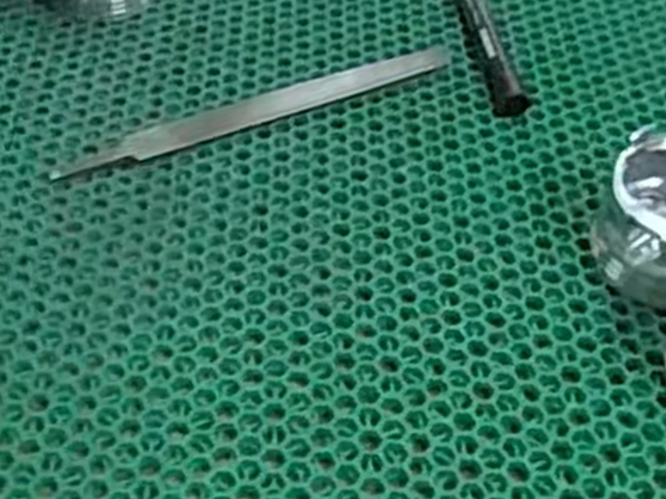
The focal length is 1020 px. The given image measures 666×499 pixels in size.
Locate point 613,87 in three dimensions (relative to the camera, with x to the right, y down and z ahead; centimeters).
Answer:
(16.3, -9.4, 62.0)

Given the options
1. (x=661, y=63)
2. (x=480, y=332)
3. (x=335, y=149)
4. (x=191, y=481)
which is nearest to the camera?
(x=191, y=481)

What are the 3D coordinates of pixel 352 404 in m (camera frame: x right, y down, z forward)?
(0.008, 0.069, 0.451)

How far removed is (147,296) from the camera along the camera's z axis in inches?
18.89

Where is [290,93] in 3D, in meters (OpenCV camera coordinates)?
(-0.025, -0.089, 0.584)

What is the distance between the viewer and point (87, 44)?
60.6cm

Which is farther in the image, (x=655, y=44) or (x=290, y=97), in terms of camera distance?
(x=655, y=44)

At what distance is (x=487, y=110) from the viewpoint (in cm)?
59.5

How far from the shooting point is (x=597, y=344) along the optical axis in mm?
489

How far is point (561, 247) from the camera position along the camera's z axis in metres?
0.528

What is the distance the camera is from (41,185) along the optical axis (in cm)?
52.4

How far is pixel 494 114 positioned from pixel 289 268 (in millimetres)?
169

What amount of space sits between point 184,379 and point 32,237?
11.6cm

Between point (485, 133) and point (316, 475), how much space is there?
0.242 m

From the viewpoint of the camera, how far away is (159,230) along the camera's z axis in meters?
0.510

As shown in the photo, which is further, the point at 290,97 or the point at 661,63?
the point at 661,63

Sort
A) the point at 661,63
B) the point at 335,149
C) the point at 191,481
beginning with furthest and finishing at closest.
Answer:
1. the point at 661,63
2. the point at 335,149
3. the point at 191,481

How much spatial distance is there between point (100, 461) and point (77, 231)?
0.134 meters

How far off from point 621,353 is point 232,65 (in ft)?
0.903

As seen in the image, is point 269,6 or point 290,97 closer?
point 290,97

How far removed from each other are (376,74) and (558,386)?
225mm

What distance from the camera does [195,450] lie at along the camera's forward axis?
0.426m

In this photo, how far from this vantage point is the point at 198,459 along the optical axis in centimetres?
42.3
